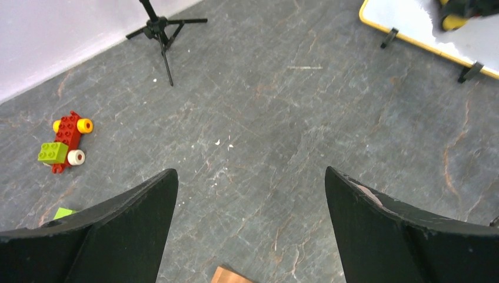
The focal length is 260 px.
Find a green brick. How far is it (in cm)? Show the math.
Pixel: (52, 153)
Opposite edges: (52, 142), (52, 163)
Size in the image = 163 - 142 = 21 px
True size: about 3.6 cm
Depth = focal length * true size / size in the image = 260 * 3.6 / 21 = 44.6 cm
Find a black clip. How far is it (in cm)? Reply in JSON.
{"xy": [393, 32], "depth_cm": 48.7}
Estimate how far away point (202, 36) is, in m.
0.566
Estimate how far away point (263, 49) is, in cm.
53.7
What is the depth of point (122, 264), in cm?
8.5
